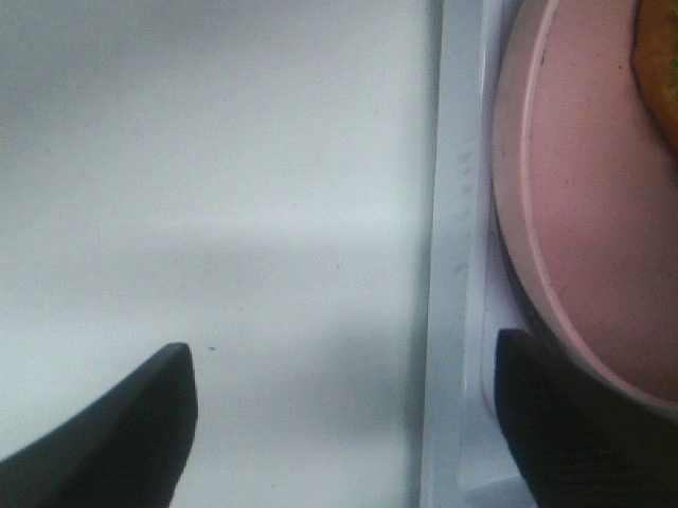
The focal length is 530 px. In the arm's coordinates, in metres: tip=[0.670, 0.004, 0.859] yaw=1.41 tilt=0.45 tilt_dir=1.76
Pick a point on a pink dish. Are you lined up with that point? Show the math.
Pink dish: at (592, 212)
Where the gripper would land: (227, 263)
Offset right in the image ≈ 0.125 m
Offset up in the image ≈ 0.022 m
Image right, in the arm's axes = (cos(yaw), sin(yaw)) = (cos(1.41), sin(1.41)) = (0.160, 0.987)
Image up, in the arm's axes = (-sin(yaw), cos(yaw)) = (-0.987, 0.160)
Move = offset right * image right + offset up * image up = 0.125 * (0.160, 0.987) + 0.022 * (-0.987, 0.160) = (-0.002, 0.127) m
Goal = tip + move = (0.670, 0.004) + (-0.002, 0.127) = (0.668, 0.131) m
Distance to move = sqrt((-0.002)^2 + 0.127^2) = 0.127 m
Lined up (within 0.02 m)? 0.127 >= 0.02, so no
